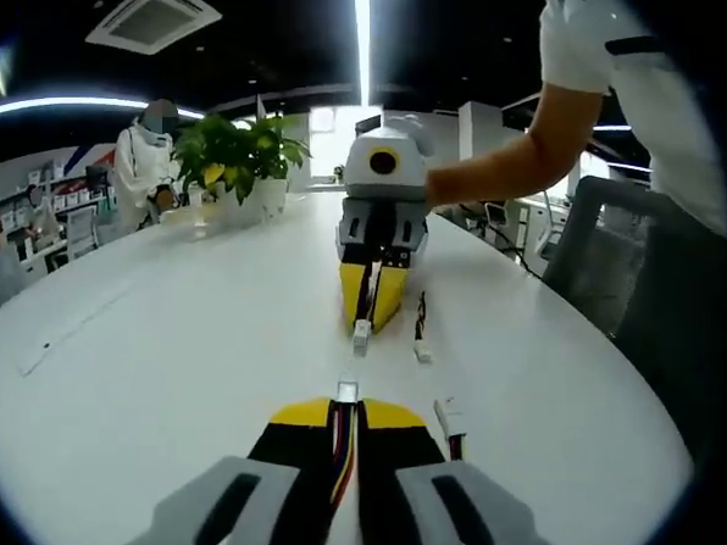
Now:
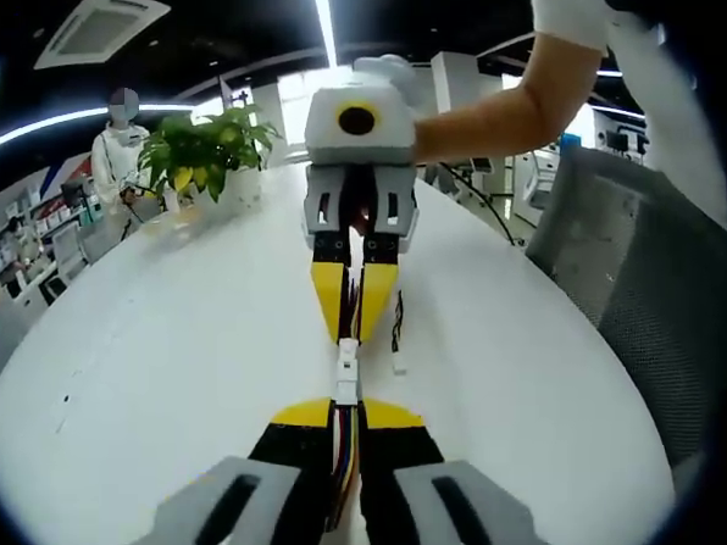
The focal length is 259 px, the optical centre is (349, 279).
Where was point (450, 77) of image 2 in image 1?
[475, 127]
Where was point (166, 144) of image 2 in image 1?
[202, 139]
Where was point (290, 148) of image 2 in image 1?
[313, 179]
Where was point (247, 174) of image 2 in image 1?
[274, 185]
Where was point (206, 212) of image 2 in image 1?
[226, 216]
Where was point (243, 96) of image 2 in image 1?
[277, 117]
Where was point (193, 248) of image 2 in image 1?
[209, 244]
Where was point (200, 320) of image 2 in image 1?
[210, 298]
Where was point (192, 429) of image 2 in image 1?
[177, 394]
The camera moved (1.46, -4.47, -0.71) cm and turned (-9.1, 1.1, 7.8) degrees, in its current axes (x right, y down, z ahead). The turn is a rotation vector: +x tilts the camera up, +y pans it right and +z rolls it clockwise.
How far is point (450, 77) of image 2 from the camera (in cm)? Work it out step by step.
In image 1: (475, 127)
Lens distortion: too large to triangulate
Depth: about 342.7 cm
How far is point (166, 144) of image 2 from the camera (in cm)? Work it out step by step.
In image 1: (202, 139)
Lens distortion: too large to triangulate
Depth: about 42.2 cm
